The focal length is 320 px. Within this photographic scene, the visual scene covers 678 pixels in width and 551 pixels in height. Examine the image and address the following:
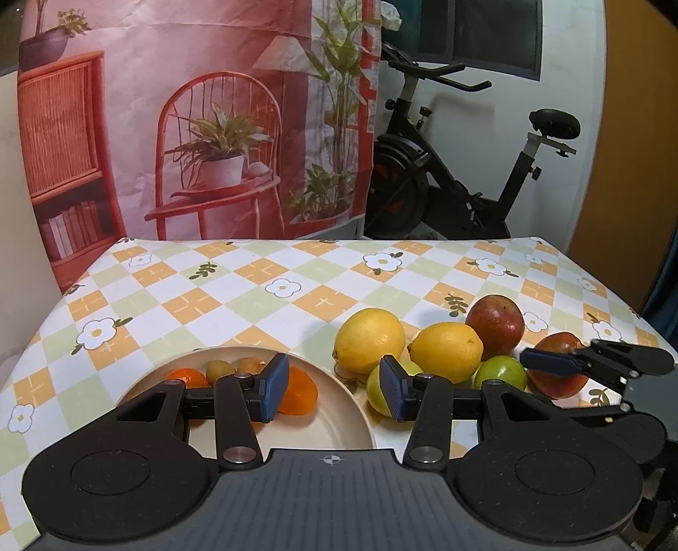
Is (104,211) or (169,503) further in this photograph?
(104,211)

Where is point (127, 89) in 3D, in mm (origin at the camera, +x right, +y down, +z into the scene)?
(-461, -445, 499)

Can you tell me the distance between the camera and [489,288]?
0.409m

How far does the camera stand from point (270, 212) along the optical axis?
1.014 meters

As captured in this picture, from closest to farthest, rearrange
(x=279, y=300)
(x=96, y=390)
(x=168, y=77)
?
(x=96, y=390), (x=279, y=300), (x=168, y=77)

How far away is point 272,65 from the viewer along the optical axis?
75.6cm

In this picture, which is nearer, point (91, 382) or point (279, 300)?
point (91, 382)

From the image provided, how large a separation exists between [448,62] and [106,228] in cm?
166.3

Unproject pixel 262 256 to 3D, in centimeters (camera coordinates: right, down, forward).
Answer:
(-10.3, -4.4, 45.6)

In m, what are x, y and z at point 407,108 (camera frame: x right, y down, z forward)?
(0.326, -0.769, 1.190)

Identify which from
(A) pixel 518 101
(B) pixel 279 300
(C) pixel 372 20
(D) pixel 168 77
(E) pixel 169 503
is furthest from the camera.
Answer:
(A) pixel 518 101

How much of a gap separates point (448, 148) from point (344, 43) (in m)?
0.746

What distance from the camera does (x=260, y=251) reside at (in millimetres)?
470

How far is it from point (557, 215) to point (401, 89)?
35.53 inches

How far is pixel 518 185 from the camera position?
1.010 meters

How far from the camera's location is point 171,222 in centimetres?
76.1

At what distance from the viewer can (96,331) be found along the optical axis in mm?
291

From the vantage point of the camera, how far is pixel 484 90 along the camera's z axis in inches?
45.02

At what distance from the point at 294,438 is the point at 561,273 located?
0.524 meters

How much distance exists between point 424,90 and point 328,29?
71.0 cm

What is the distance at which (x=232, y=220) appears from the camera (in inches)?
35.71

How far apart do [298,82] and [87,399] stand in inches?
39.19

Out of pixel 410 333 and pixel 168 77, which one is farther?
pixel 168 77
